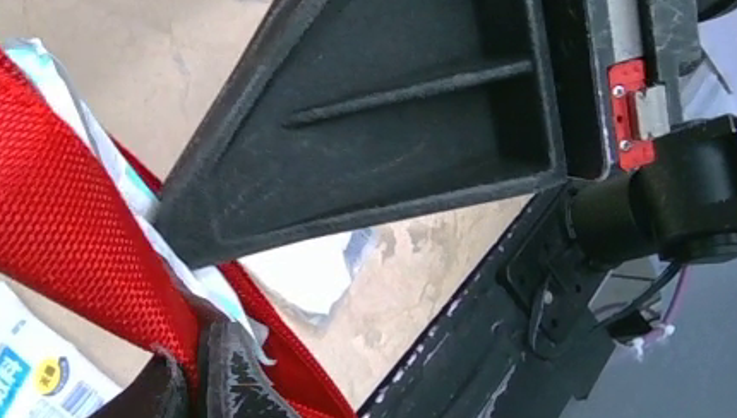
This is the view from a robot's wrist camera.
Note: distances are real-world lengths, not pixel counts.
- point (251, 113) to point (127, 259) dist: 4 cm
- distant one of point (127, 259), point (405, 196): point (405, 196)
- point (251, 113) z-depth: 14 cm
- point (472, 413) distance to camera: 50 cm
